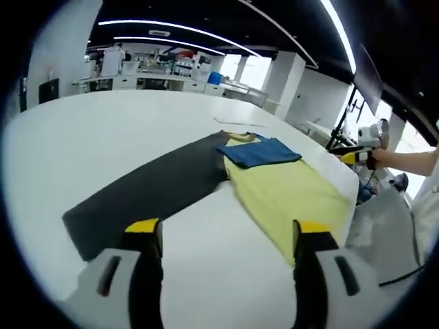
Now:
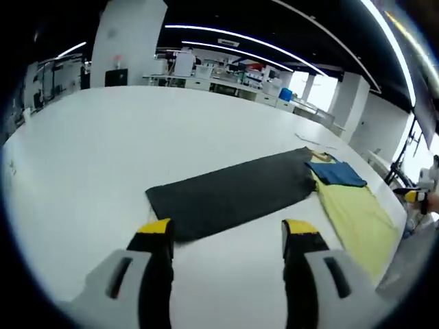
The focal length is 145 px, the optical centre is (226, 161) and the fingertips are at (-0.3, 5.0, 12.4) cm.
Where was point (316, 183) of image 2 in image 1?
[227, 171]
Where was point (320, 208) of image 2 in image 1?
[234, 198]
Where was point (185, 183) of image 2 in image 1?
[99, 194]
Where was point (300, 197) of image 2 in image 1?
[207, 190]
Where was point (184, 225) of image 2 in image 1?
[94, 243]
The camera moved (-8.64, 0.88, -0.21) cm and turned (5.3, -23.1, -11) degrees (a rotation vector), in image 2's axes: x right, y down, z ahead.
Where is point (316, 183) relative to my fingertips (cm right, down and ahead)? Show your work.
In image 1: (227, 171)
Lens distortion: too large to triangulate
Depth ≈ 27.1 cm
Right of the camera ≈ 19.9 cm
Down from the camera ≈ 4.9 cm
Offset = (right, down, depth) - fingertips = (19.9, 4.9, 27.1) - (-0.3, 5.0, 12.4) = (20.2, -0.1, 14.7) cm
Between the fingers? no
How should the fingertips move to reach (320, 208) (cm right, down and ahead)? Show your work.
In image 1: (234, 198)
Lens distortion: too large to triangulate
Depth ≈ 22.5 cm
Right of the camera ≈ 18.2 cm
Down from the camera ≈ 9.1 cm
Offset = (right, down, depth) - fingertips = (18.2, 9.1, 22.5) - (-0.3, 5.0, 12.4) = (18.5, 4.1, 10.1) cm
Between the fingers? no
